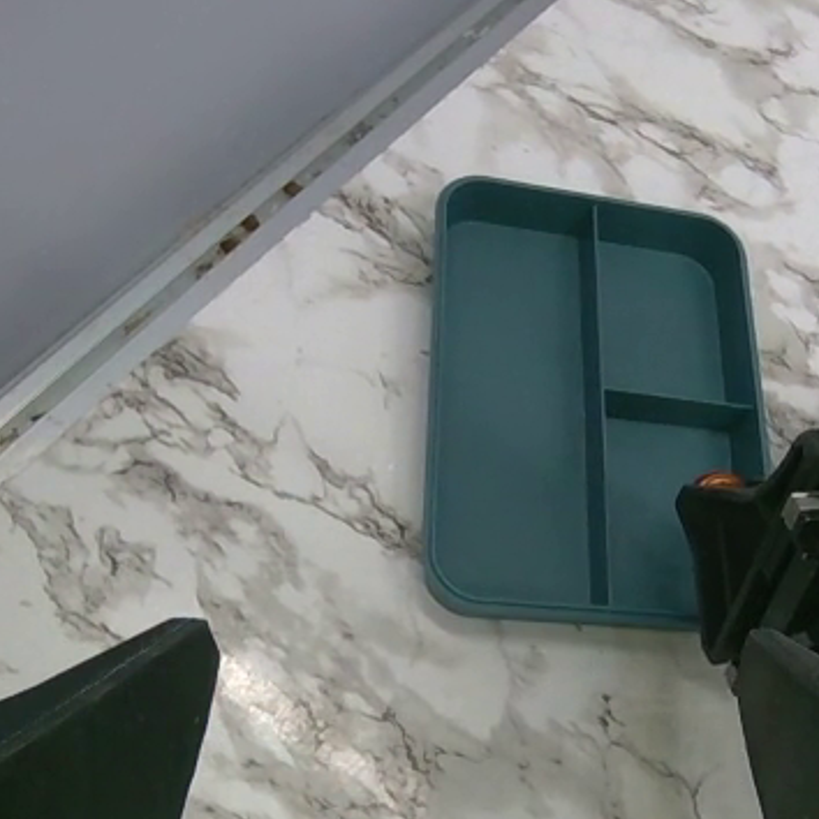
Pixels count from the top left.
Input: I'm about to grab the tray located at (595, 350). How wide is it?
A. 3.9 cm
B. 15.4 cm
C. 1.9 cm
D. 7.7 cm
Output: B
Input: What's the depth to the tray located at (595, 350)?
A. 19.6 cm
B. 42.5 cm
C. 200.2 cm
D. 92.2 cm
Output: B
